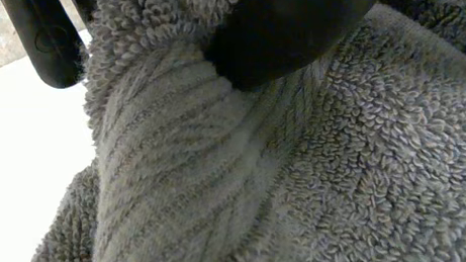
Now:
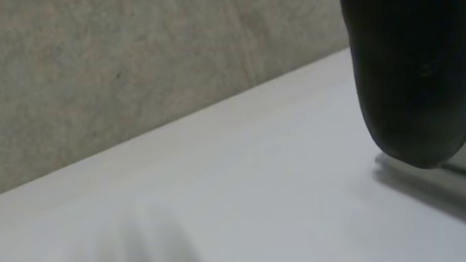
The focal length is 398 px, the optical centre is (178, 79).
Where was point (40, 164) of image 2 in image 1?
out of view
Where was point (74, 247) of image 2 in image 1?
out of view
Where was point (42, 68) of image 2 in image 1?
out of view
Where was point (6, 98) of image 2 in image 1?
out of view
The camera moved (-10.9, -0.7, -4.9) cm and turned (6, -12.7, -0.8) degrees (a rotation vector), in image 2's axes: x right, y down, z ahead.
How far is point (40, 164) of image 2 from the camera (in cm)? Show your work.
Same point in image 1: out of view, so can't triangulate
Estimated depth ~ 59.2 cm
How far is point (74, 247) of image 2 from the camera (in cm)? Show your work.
Same point in image 1: out of view, so can't triangulate
Estimated depth ~ 39.3 cm
